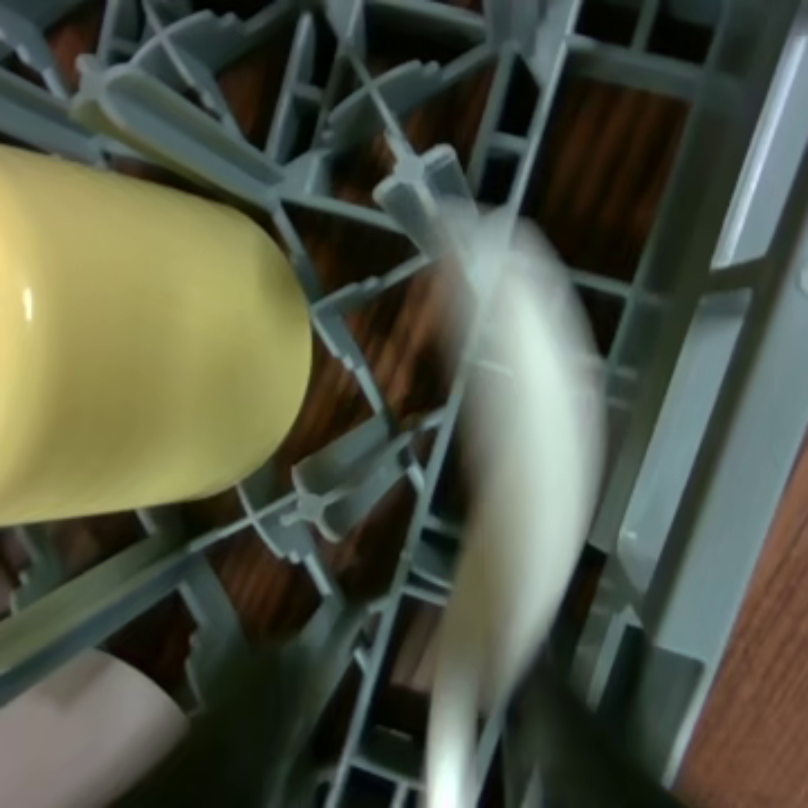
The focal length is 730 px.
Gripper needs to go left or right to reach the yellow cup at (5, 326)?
left
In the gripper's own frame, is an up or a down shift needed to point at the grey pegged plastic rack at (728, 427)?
Up.
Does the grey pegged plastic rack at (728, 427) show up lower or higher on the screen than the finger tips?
Higher.
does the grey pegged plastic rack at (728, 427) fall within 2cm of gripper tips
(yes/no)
No.
